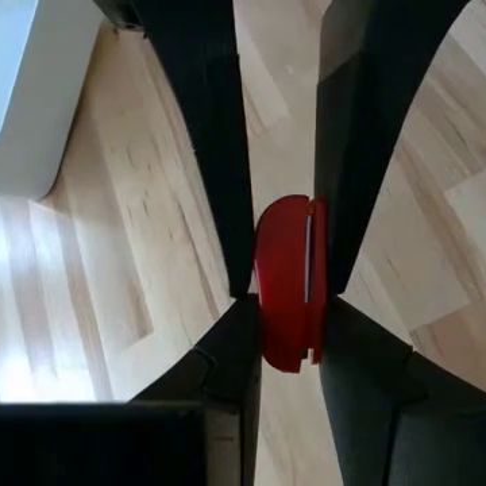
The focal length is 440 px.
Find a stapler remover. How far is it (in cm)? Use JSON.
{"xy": [289, 282], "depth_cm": 9.5}
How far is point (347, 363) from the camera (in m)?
0.078
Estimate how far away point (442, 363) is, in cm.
18.7
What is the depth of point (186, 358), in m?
0.072
